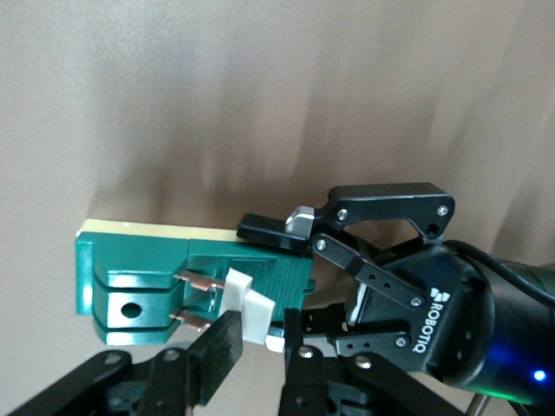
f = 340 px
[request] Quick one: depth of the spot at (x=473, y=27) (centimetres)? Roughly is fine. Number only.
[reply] 19
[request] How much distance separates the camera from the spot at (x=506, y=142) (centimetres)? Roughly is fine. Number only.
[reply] 22
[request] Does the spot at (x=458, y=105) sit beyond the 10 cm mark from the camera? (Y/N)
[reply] Y
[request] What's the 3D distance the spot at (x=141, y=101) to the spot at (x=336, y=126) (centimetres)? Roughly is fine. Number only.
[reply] 10
